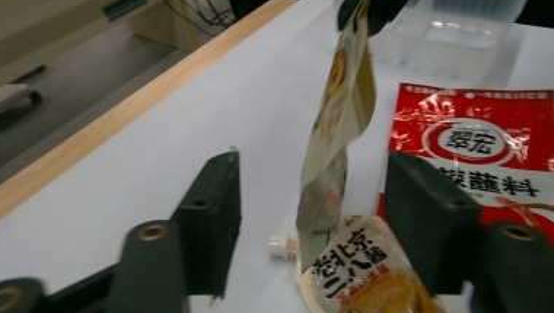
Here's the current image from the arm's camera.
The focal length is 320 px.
- What's the z-distance of the surface at (196,191) from the camera? Roughly is fine.
- 8 cm or so.
- How far would I have to move to get from the surface at (543,149) to the surface at (442,115) in a straight line? Roughly is fine.
- About 10 cm apart.
- By how much does the camera's distance to the surface at (270,203) exceed its distance to the surface at (443,255)? Roughly is fine.
- It's 25 cm deeper.
